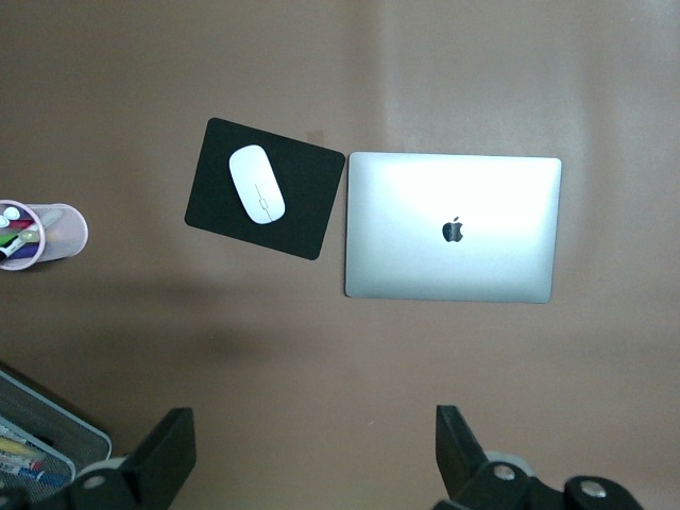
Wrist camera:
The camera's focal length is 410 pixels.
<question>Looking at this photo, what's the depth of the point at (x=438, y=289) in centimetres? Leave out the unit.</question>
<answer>60.8</answer>
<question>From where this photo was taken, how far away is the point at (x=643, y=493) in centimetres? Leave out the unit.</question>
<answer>64.1</answer>
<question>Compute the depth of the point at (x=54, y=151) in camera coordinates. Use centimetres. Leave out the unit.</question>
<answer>60.8</answer>
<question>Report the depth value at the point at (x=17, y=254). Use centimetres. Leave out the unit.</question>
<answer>53.9</answer>
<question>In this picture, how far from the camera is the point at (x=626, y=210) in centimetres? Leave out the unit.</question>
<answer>59.2</answer>
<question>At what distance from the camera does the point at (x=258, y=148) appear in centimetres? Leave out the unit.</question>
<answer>58.9</answer>
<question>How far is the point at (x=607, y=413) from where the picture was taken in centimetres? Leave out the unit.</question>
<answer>62.8</answer>
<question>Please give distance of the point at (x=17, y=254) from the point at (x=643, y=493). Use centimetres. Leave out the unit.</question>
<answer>97.9</answer>
